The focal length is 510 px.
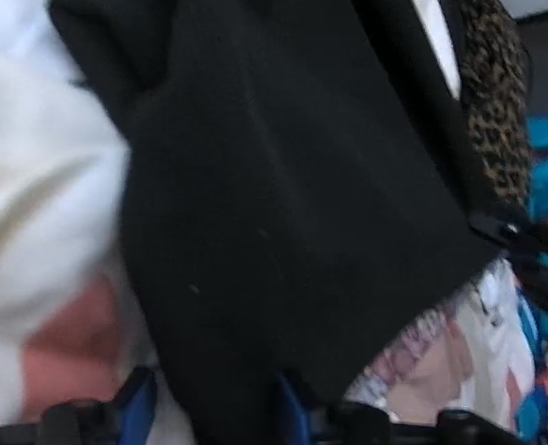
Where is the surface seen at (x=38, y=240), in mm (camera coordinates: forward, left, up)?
(122, 62, -4)

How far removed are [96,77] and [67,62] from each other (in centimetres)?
1.1

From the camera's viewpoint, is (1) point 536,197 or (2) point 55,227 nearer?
(2) point 55,227

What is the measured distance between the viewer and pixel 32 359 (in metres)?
0.120

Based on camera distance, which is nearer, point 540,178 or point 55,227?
point 55,227

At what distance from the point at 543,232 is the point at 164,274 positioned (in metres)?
0.275

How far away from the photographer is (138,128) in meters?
0.143

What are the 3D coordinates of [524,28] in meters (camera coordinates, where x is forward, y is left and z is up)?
(0.834, -0.488, 0.382)

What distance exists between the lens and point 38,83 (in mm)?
127

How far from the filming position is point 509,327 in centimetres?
52.9

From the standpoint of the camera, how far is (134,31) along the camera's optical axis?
5.74 inches

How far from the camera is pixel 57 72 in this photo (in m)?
0.136

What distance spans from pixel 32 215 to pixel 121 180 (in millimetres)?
30

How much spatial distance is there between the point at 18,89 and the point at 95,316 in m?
0.069

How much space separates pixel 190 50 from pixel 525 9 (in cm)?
69.6

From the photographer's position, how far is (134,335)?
5.87 inches

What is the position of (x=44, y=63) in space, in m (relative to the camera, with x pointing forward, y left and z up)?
(0.133, 0.066, 0.049)

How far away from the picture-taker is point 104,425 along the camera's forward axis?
0.304ft

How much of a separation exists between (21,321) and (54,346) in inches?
0.53

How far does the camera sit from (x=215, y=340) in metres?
0.144
